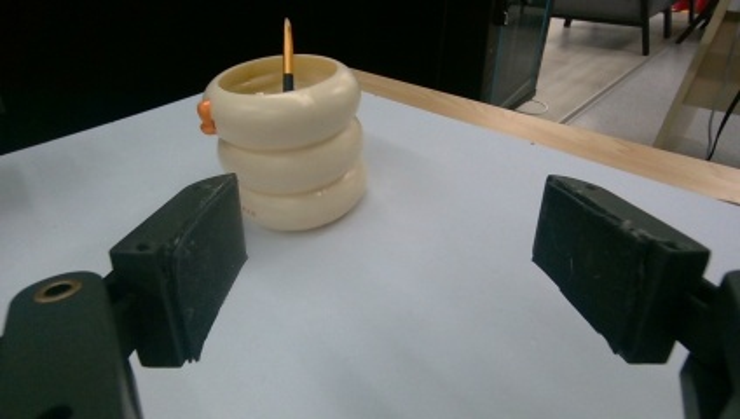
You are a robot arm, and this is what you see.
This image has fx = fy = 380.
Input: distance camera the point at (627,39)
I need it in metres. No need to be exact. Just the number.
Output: 2.92
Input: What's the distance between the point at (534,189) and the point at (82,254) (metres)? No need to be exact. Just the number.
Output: 0.33
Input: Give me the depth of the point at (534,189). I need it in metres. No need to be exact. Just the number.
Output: 0.29
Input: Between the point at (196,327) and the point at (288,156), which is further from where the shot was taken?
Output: point at (288,156)
